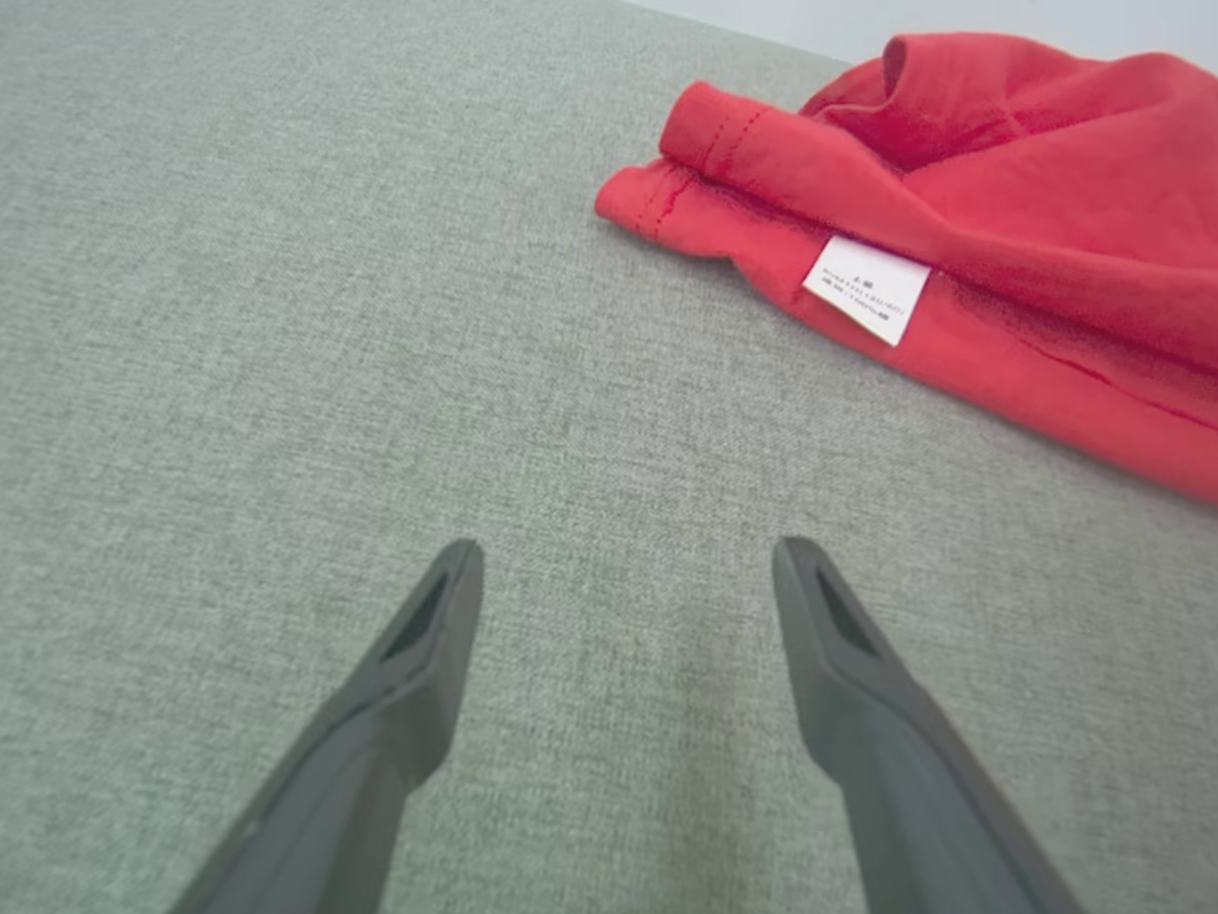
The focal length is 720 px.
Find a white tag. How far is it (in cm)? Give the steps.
Pixel: (865, 278)
Endpoints: (813, 265), (912, 307)
Apparent size = √((912 − 813)² + (307 − 265)²) = 108 px
Real size ≈ 2.6 cm
Depth = focal length × real size ÷ apparent size = 720 × 2.6 ÷ 108 = 17.3 cm
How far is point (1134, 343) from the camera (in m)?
0.175
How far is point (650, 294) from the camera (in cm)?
17.9
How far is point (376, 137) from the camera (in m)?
0.198
